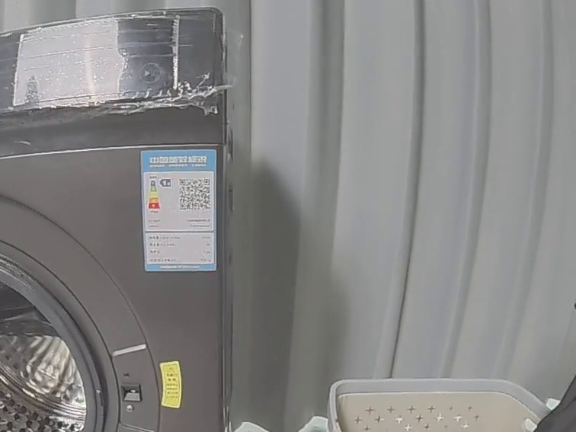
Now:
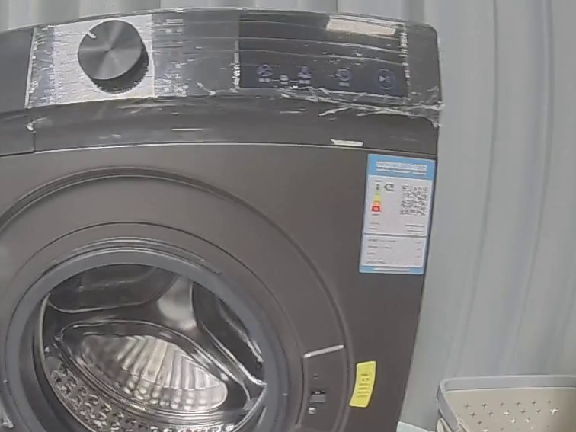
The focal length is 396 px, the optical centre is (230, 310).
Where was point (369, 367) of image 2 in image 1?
[173, 367]
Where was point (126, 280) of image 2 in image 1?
hidden
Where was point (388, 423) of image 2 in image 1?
[211, 425]
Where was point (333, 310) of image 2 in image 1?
[129, 310]
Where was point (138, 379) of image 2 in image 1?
[44, 373]
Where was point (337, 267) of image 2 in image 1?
[124, 266]
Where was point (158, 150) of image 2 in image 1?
out of view
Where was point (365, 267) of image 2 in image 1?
[151, 265]
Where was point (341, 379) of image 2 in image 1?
[151, 378]
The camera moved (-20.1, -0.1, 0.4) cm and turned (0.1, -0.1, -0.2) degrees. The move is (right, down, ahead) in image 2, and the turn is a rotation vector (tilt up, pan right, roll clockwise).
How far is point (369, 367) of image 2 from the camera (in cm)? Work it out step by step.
Same point in image 1: (173, 367)
Lens distortion: small
Without the rotation = (173, 367) rotated by (-0.1, 0.1, 0.2) degrees = (173, 367)
Parallax in x = 173 - 369 = -196 px
Pixels from centre = 173 - 230 = -57 px
Depth = (focal length * move right - pixels from centre * move ahead) / parallax = (396 * (-20.1) - (-57) * 0.4) / (-196) = (-7959.6 - (-22.8)) / (-196) = -7936.8 / (-196) = 40.5 cm
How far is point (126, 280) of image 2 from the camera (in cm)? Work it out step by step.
Same point in image 1: hidden, so can't triangulate
Depth by eye ~ 67.2 cm
